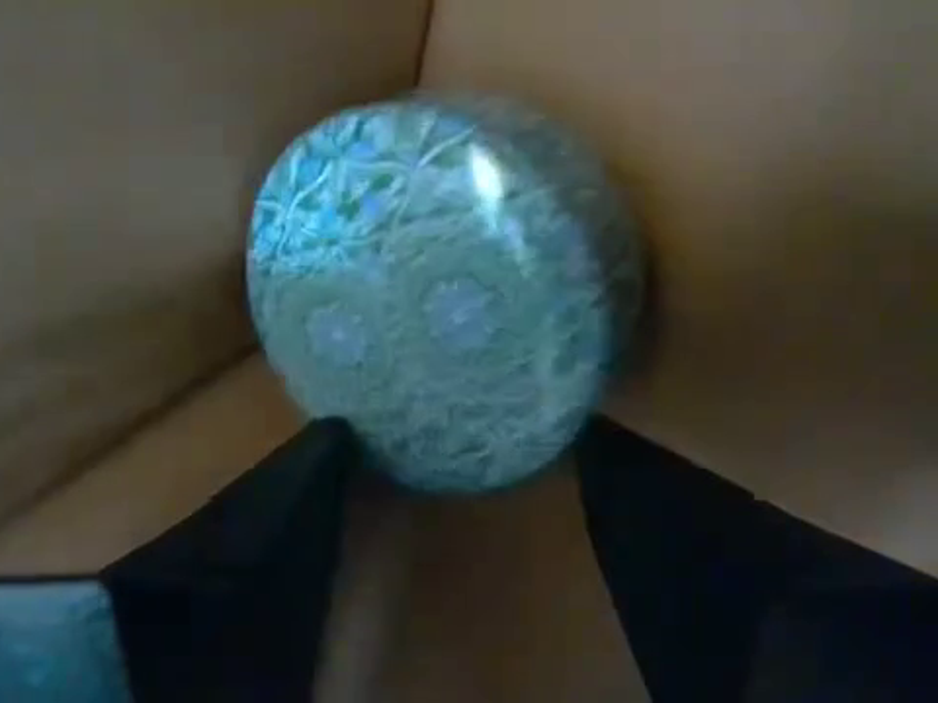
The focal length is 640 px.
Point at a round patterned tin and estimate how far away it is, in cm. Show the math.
Position in the image: (442, 262)
Opposite edges: (283, 152), (598, 397)
Apparent span = √((598 − 283)² + (397 − 152)²) = 399 px
Real span ≈ 6.4 cm
Distance = focal length × real span / apparent span = 640 × 6.4 / 399 = 10.3 cm
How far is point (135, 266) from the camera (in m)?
0.103
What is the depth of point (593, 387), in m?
0.097
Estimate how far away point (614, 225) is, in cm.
10.1
